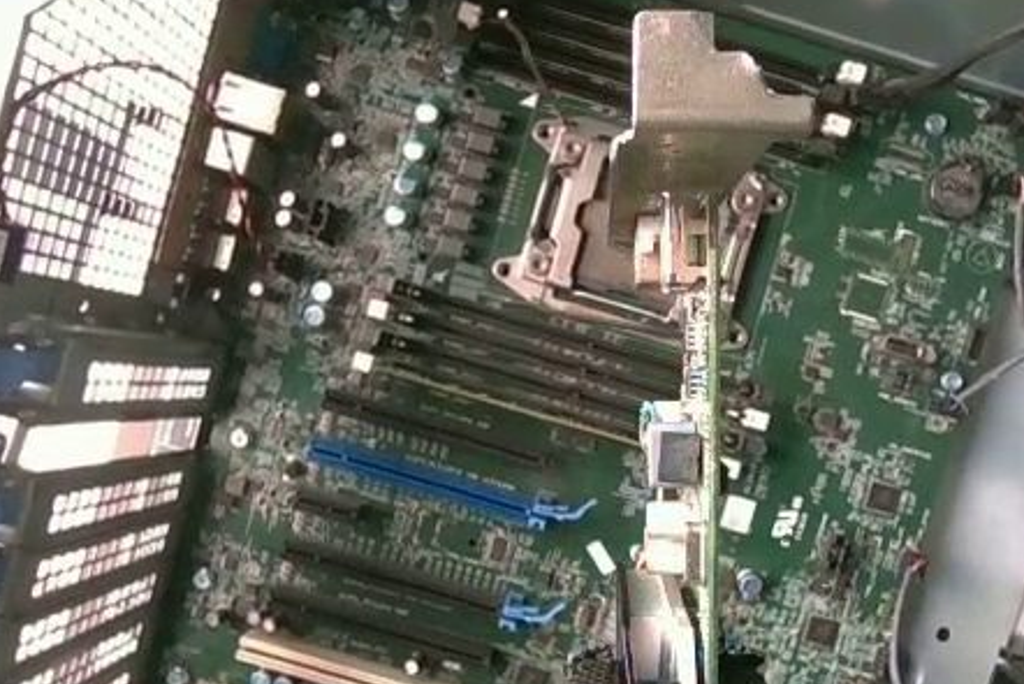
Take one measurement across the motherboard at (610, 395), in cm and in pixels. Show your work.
True span: about 28.7 cm
Opposite edges: (239, 314), (947, 470)
Span in pixels = sqrt((947 - 239)^2 + (470 - 314)^2) = 725 px
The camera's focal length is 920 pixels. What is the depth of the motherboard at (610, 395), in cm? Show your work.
Depth = focal length * true span / span in pixels = 920 * 28.7 / 725 = 36.4 cm
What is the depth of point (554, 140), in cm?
35.3
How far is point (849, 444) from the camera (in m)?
0.361
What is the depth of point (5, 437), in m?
0.251
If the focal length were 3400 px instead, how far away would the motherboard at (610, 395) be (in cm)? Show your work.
Depth = focal length * true span / span in pixels = 3400 * 28.7 / 725 = 134.6 cm
